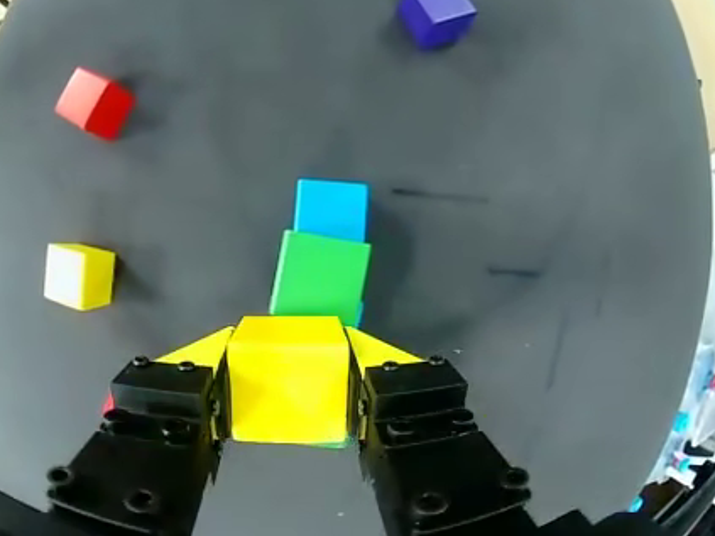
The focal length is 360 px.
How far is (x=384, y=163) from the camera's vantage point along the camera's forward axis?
0.175m

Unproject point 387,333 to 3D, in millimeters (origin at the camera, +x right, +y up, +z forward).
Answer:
(16, -34, 183)

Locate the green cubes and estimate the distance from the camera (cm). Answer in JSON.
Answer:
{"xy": [322, 274], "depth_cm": 11.8}

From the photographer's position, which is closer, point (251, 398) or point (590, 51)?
point (251, 398)

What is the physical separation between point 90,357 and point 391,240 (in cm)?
19.1

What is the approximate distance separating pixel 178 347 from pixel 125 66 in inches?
6.72

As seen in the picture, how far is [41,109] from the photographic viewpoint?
0.492ft

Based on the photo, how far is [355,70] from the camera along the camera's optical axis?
169 millimetres

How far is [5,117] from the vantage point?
0.146 meters

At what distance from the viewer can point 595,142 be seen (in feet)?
0.614

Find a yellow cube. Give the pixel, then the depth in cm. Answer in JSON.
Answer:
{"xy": [288, 379], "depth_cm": 8.7}

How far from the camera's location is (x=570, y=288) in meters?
0.193

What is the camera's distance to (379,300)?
181mm

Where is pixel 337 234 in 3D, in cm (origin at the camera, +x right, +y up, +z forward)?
(-0.8, 1.4, 14.6)

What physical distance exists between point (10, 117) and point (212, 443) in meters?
0.268

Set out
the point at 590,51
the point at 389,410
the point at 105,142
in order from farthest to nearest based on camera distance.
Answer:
1. the point at 590,51
2. the point at 105,142
3. the point at 389,410

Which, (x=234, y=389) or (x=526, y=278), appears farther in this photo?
(x=526, y=278)

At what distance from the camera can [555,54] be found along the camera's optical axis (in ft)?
0.589

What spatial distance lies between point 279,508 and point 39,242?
0.751 ft
